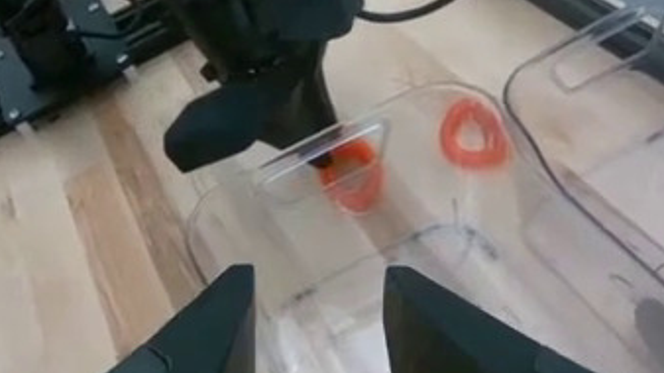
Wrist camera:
### If this photo were rotated a quarter turn clockwise, would the orange coil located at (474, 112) end up above or below the orange spring keychain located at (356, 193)?
Below

### Suppose someone exchanges the positions of the orange spring keychain and the orange coil; where would the orange spring keychain sit relative to the orange coil in the photo, right or left?
Right

### Treated as a south-up map, would the orange coil lie to the south of the orange spring keychain?
Yes

